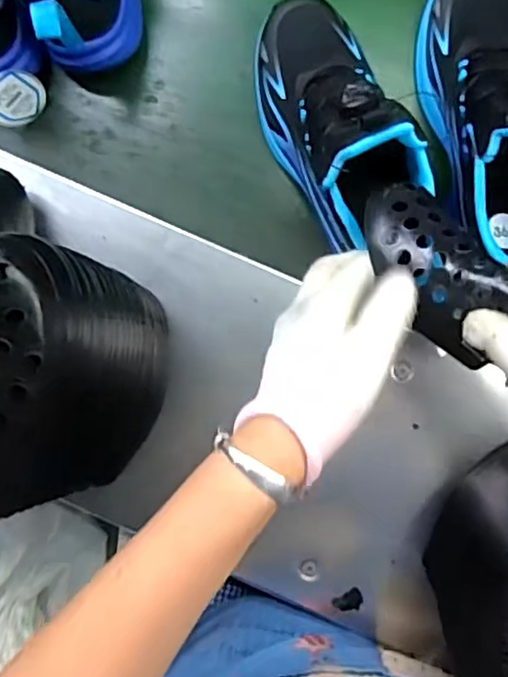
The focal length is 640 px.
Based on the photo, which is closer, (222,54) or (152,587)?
(152,587)

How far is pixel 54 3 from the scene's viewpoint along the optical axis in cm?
42.5

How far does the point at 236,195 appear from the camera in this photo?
552 millimetres

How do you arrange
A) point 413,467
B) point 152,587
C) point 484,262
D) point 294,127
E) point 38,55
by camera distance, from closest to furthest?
1. point 152,587
2. point 484,262
3. point 294,127
4. point 38,55
5. point 413,467

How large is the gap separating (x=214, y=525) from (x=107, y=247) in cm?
28.9

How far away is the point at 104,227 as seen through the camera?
1.706 feet

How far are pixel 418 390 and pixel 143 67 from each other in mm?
367

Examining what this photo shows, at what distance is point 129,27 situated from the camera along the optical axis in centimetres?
50.4

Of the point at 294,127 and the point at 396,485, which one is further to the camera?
the point at 396,485

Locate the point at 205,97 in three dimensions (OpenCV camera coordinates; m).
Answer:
(-0.040, -0.205, 0.533)

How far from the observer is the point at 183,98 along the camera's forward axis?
0.532m

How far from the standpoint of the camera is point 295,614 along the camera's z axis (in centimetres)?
54.8

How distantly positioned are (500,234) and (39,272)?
0.331 metres

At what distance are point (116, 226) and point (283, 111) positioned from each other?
0.531ft

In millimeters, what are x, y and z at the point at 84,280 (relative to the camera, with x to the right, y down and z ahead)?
(-93, -33, 363)

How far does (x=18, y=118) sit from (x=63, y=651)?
41.3cm

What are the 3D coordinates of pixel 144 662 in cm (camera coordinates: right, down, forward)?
(-4.8, 14.5, 30.5)

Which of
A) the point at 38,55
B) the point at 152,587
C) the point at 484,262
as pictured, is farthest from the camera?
the point at 38,55

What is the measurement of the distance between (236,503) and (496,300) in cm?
16.8

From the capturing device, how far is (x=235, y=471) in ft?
1.023

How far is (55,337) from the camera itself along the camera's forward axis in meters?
0.342

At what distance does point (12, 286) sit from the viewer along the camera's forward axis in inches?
12.57

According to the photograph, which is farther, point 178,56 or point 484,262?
point 178,56
